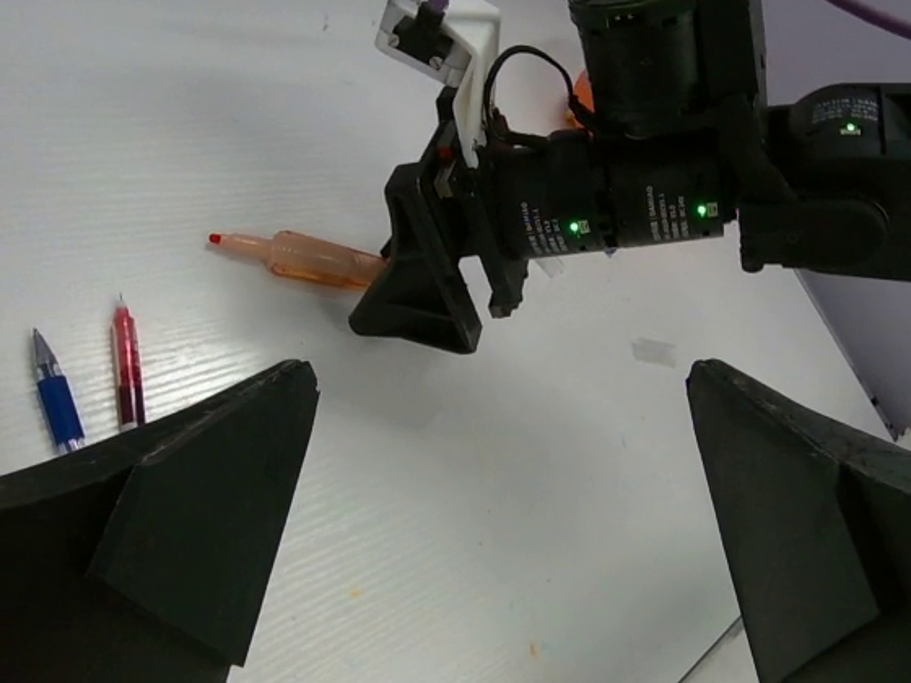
Input: What is the depth gap between the gripper fingertips and the blue pen at x=59, y=407, along the approach direction only, in inches? No need to be exact.
Output: Approximately 2 inches.
Input: How far must the fingertips go to be at the red pen at x=124, y=332, in inches? No need to be exact.
Output: Approximately 9 inches.
Input: Can you confirm the blue pen at x=59, y=407 lies to the right of the end effector? Return a boolean.
Output: False
